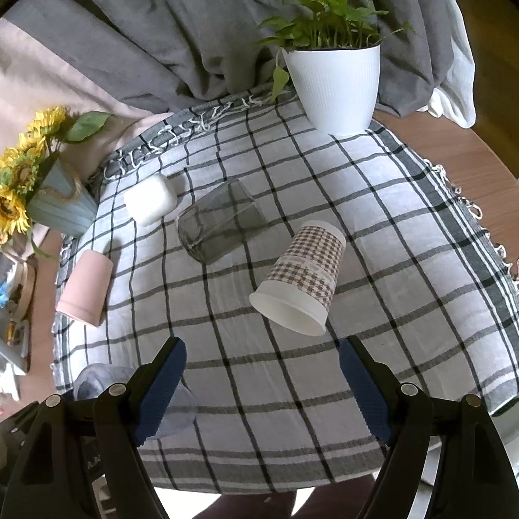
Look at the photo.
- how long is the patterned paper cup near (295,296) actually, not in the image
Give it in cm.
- 10.4 cm
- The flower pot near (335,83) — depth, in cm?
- 23.2 cm
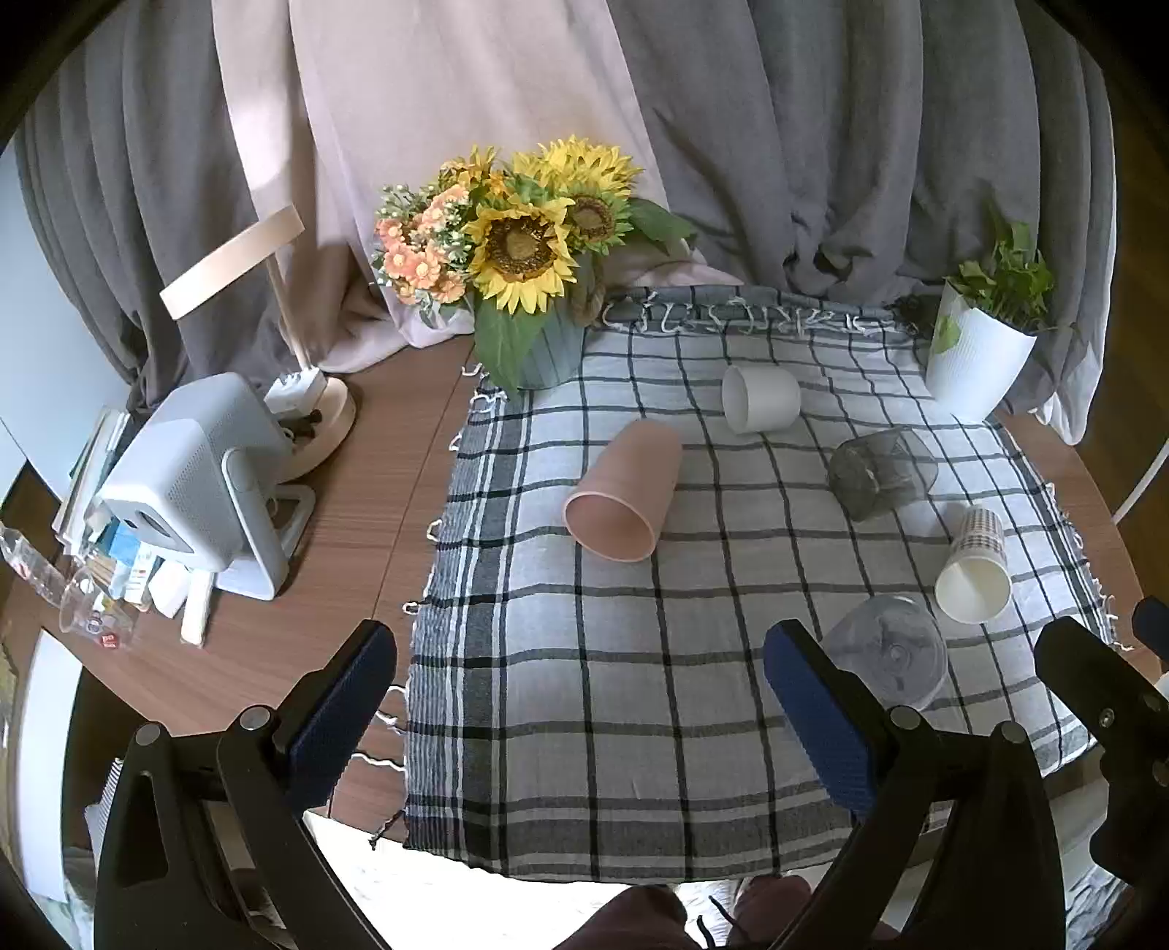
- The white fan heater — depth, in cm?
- 25.3 cm
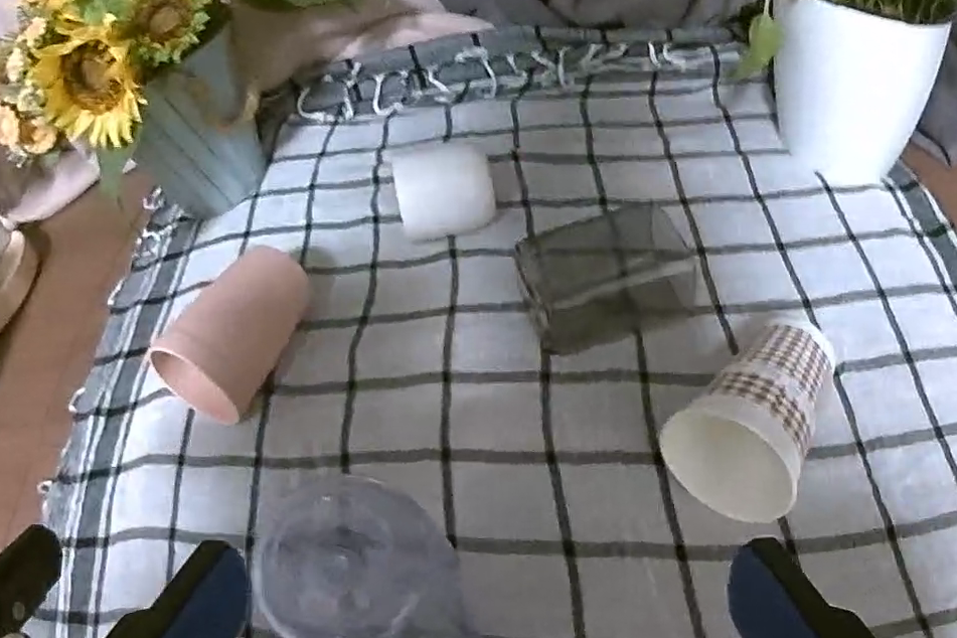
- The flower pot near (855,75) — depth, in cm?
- 33.0 cm
